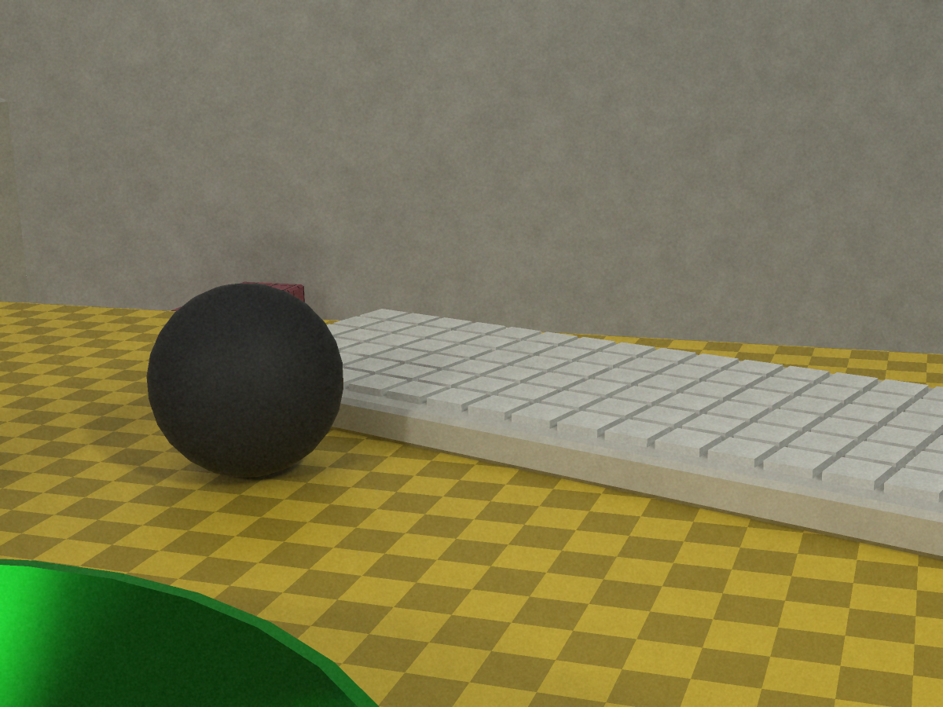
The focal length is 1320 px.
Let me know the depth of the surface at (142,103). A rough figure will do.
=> 8 feet.
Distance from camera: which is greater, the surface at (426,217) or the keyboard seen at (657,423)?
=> The surface at (426,217).
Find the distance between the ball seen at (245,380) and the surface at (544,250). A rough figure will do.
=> 7 feet.
